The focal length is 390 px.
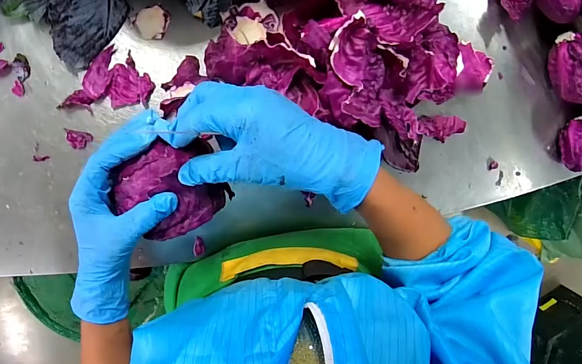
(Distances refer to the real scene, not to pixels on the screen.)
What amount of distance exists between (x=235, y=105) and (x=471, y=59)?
1.212 ft

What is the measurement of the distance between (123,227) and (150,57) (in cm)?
21.0

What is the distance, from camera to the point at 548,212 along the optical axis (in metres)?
1.028

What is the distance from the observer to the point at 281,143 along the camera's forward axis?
0.266 metres

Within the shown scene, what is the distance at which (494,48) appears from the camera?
0.487 meters

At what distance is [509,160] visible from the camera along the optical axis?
520mm

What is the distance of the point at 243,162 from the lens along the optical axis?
280mm

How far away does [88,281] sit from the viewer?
12.29 inches

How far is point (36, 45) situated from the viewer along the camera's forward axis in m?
0.372

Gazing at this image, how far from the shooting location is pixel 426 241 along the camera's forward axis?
320 mm

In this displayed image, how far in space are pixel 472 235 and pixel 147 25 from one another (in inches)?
15.65

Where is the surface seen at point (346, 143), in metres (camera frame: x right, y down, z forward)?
(0.043, -0.028, 0.293)

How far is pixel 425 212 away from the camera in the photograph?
1.044ft

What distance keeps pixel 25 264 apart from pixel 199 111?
1.122 feet

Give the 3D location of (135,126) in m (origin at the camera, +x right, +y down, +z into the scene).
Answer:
(-0.135, -0.049, 0.321)

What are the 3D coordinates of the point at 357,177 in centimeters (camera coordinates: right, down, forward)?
(4.9, -0.3, 28.3)

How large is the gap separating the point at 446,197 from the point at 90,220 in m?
0.433
